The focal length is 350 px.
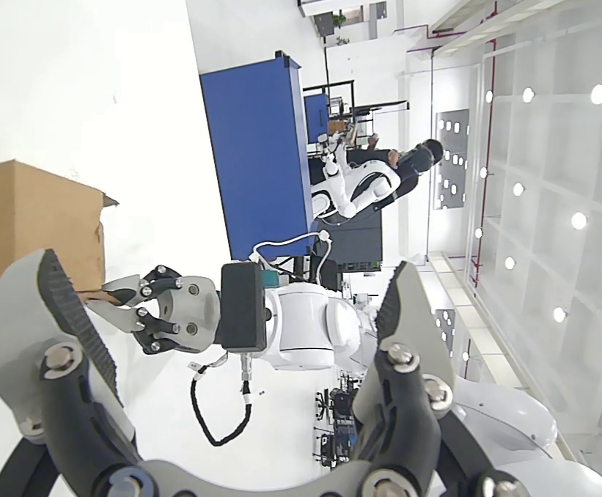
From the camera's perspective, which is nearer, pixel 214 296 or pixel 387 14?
pixel 214 296

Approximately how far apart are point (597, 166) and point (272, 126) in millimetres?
6125

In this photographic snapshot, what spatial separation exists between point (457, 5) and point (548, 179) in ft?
12.66

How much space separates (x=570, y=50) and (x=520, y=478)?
741.4cm

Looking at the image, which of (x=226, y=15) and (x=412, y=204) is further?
(x=412, y=204)

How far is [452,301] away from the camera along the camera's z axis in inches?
299.91

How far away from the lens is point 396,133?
7.29m

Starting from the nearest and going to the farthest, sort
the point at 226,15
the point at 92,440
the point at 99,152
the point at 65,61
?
1. the point at 92,440
2. the point at 65,61
3. the point at 99,152
4. the point at 226,15

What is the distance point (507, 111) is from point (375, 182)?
6260 millimetres

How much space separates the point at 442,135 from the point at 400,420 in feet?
27.51

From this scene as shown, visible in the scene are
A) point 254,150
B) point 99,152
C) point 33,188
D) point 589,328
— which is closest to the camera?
point 33,188

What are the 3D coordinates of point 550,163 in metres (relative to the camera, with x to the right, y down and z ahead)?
(4.154, -1.427, 6.269)

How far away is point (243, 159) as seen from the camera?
3.690 ft

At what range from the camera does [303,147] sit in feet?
4.14

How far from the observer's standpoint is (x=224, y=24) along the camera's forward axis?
302.5cm

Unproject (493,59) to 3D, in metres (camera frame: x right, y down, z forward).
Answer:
(3.903, -3.846, 7.560)

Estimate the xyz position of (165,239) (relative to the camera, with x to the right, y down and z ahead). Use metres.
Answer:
(-0.204, -0.014, 0.511)

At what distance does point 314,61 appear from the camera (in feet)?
22.96

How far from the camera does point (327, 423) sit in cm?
643.7

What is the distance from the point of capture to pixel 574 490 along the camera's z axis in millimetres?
341

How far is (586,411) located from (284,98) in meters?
7.08

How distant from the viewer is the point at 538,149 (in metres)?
6.49
